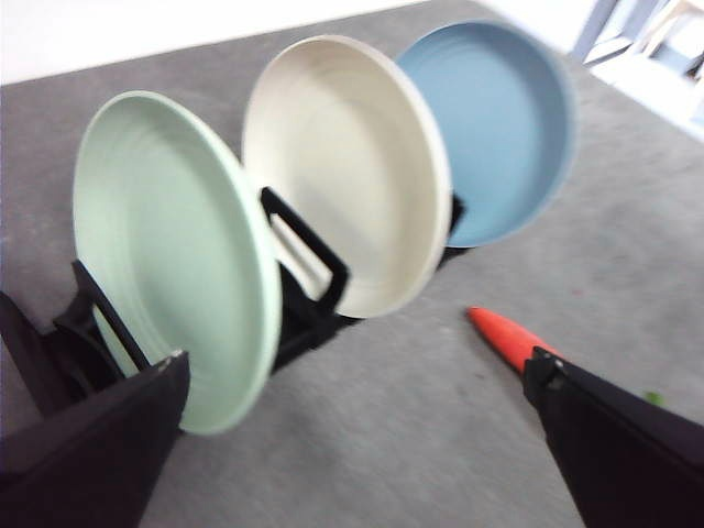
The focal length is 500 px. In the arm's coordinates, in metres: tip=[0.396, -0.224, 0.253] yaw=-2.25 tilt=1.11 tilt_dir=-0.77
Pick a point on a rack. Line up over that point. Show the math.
Rack: at (319, 320)
Going straight down, the gripper lands: below the image
Offset right in the image ≈ 0.003 m
Offset up in the image ≈ 0.167 m
Image right, in the arm's axes = (cos(yaw), sin(yaw)) = (cos(-2.25), sin(-2.25)) = (-0.628, -0.778)
Image up, in the arm's axes = (-sin(yaw), cos(yaw)) = (0.778, -0.628)
Move = offset right * image right + offset up * image up = 0.003 * (-0.628, -0.778) + 0.167 * (0.778, -0.628) = (0.128, -0.107) m
New position = tip + move = (0.396, -0.224) + (0.128, -0.107) = (0.524, -0.331) m
Distance to move = sqrt(0.128^2 + (-0.107)^2) = 0.167 m
Already lined up (within 0.02 m)? 0.167 >= 0.02, so no
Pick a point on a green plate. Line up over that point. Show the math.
Green plate: at (165, 253)
Going straight down, the gripper lands: below the image
Offset right in the image ≈ -0.108 m
Offset up in the image ≈ 0.164 m
Image right, in the arm's axes = (cos(yaw), sin(yaw)) = (cos(-2.25), sin(-2.25)) = (-0.628, -0.778)
Image up, in the arm's axes = (-sin(yaw), cos(yaw)) = (0.778, -0.628)
Move = offset right * image right + offset up * image up = -0.108 * (-0.628, -0.778) + 0.164 * (0.778, -0.628) = (0.195, -0.019) m
New position = tip + move = (0.396, -0.224) + (0.195, -0.019) = (0.591, -0.243) m
Distance to move = sqrt(0.195^2 + (-0.019)^2) = 0.196 m
Already lined up (within 0.02 m)? 0.196 >= 0.02, so no
